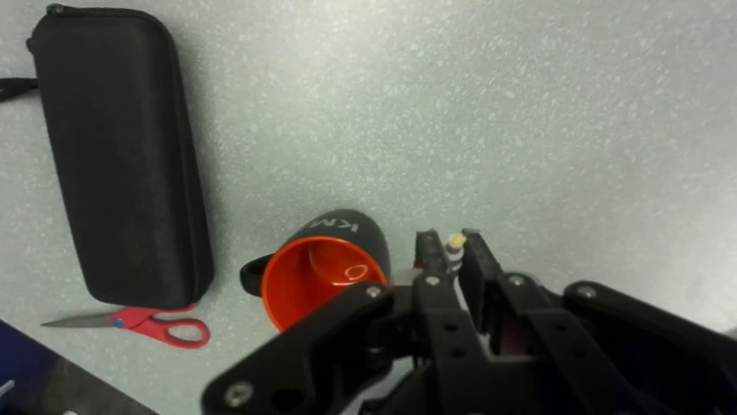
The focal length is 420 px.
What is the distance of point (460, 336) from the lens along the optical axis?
9.4 cm

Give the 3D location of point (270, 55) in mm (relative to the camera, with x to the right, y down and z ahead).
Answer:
(-77, -119, 328)

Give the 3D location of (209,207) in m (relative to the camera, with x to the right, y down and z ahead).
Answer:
(-0.143, -0.002, 0.375)

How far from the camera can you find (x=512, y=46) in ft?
1.00

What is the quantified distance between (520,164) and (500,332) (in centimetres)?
22.8

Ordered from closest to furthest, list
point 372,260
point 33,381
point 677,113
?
1. point 372,260
2. point 677,113
3. point 33,381

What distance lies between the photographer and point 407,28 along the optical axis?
1.015 ft

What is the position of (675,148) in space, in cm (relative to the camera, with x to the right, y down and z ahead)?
(22.4, -4.5, 31.1)

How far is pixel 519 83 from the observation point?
1.020ft

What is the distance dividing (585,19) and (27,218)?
0.51 metres

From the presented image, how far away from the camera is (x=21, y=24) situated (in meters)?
0.35

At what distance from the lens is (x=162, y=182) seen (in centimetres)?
31.3

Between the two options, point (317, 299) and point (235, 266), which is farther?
point (235, 266)

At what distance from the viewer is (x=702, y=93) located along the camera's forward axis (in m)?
0.30

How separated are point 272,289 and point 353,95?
158 millimetres

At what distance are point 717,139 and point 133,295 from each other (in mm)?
462

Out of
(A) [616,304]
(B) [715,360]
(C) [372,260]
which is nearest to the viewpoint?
(B) [715,360]

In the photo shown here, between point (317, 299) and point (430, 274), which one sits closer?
point (430, 274)

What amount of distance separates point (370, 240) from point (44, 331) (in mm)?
386

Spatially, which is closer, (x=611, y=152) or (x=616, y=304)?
(x=616, y=304)

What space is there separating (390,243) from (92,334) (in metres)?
0.33

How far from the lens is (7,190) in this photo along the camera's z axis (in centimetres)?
39.6

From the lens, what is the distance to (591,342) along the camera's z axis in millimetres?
93
